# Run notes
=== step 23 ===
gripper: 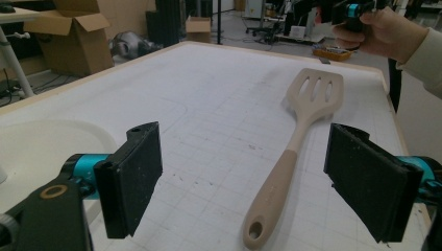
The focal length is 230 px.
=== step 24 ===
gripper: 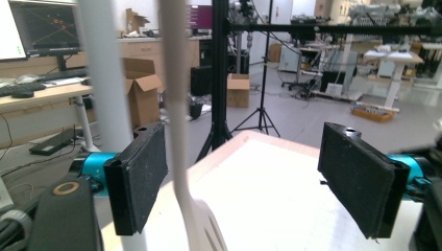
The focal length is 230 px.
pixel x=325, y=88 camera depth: 345.1 cm
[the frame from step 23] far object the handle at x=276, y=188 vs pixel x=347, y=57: pixel x=347, y=57
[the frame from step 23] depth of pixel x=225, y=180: 22.0 cm
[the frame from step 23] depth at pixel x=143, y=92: 38.8 cm
